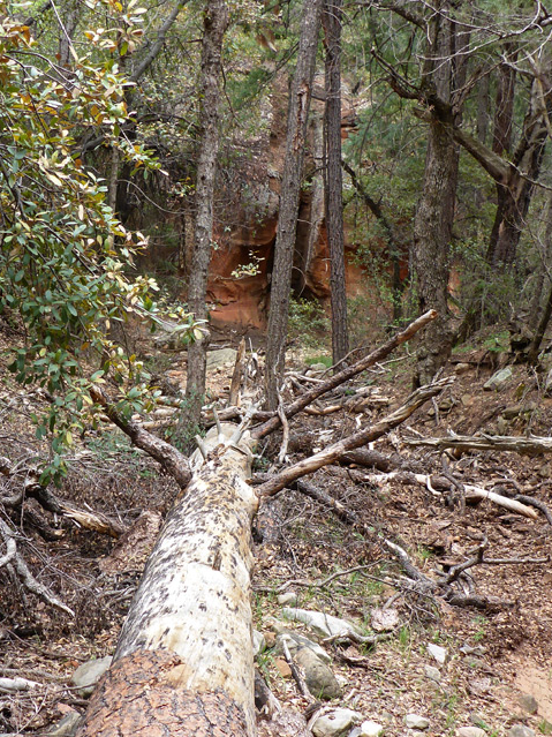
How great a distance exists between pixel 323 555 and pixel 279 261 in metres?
4.08

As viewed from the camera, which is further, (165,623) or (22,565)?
(22,565)

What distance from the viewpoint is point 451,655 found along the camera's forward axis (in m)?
4.64

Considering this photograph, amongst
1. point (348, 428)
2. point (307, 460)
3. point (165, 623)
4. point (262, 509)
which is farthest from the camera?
point (348, 428)

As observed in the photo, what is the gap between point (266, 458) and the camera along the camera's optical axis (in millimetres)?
7280

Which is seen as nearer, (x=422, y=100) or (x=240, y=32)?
(x=422, y=100)

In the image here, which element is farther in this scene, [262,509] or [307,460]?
[262,509]

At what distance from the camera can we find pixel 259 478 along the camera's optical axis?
5505mm

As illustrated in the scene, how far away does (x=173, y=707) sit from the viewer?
2.19m

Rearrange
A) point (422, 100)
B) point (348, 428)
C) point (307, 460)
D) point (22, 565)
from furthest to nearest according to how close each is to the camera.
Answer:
point (422, 100)
point (348, 428)
point (307, 460)
point (22, 565)

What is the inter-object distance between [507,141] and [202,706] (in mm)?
12125

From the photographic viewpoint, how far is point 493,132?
13245mm

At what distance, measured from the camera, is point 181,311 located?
3964 millimetres

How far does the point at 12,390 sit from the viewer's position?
8.59m

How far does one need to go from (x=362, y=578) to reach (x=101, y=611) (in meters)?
2.17

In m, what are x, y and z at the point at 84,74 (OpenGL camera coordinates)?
(-0.77, 1.16, -3.09)

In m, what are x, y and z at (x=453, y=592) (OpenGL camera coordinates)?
(1.37, -1.73, -5.58)

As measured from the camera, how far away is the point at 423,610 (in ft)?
16.6

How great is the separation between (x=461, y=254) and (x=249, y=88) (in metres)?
4.68

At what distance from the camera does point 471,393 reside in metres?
10.5

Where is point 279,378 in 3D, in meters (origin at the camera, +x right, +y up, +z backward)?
(0.04, -0.14, -8.57)

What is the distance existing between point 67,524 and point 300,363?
9494 millimetres

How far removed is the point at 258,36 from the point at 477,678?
471 inches
